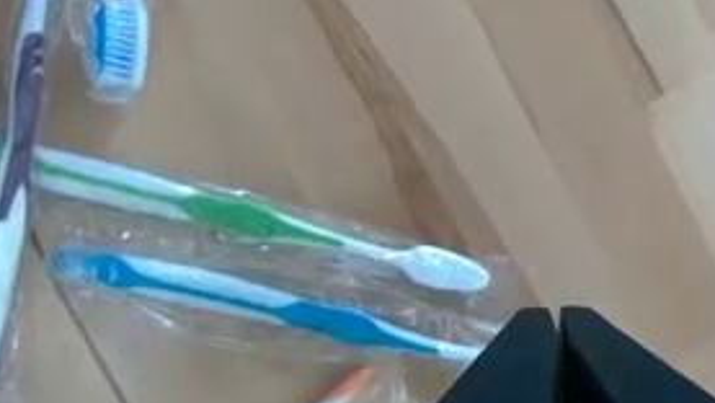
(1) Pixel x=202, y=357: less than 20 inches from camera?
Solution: Yes.
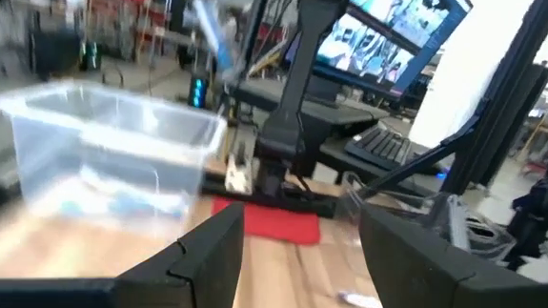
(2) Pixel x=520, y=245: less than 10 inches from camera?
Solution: No.
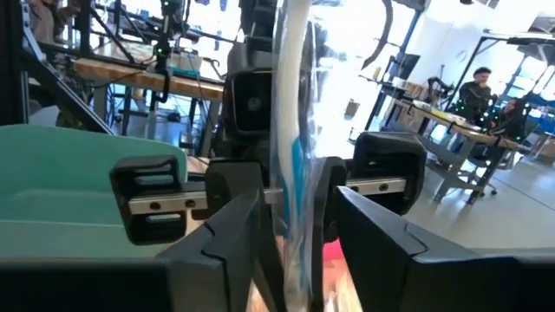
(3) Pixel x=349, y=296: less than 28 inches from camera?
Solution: Yes.
